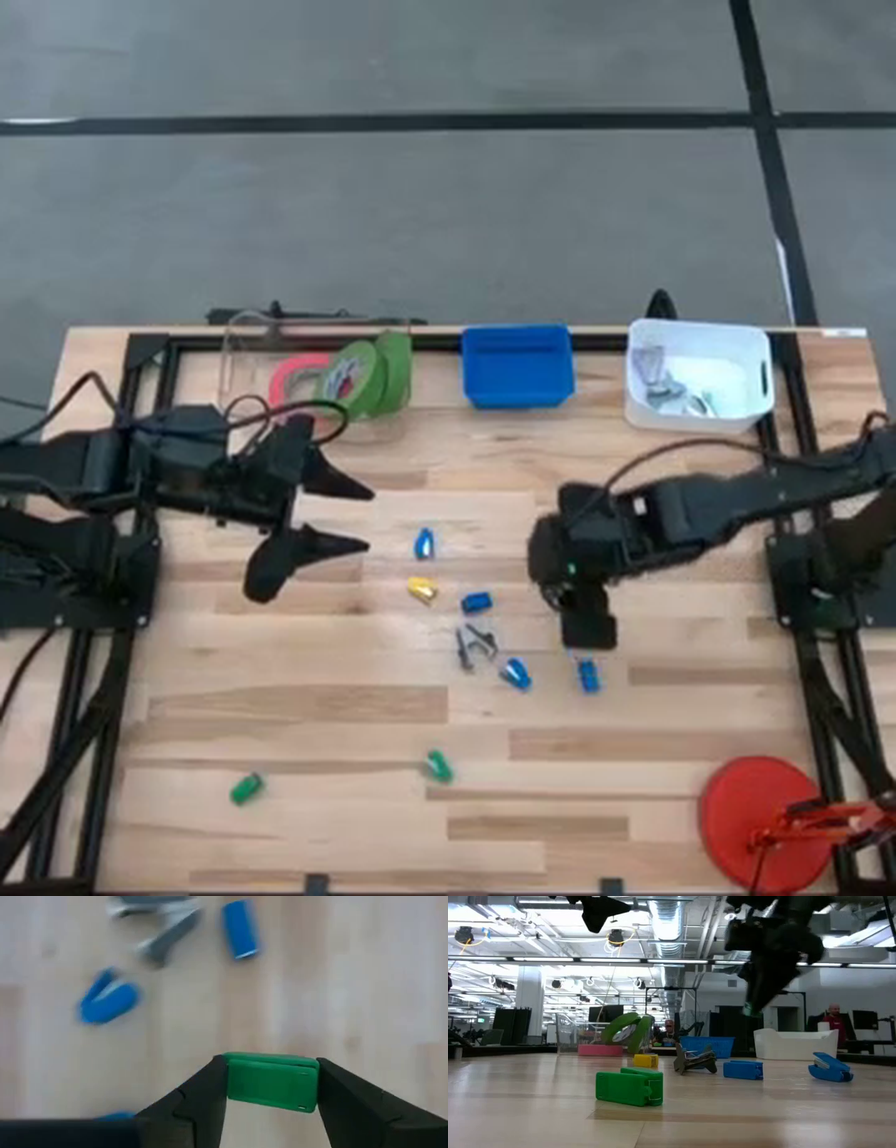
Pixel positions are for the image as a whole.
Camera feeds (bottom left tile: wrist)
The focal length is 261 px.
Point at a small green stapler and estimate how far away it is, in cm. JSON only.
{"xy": [270, 1082], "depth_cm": 9.3}
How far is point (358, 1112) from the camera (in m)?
0.07
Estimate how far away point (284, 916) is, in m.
0.20
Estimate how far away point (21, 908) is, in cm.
18.6
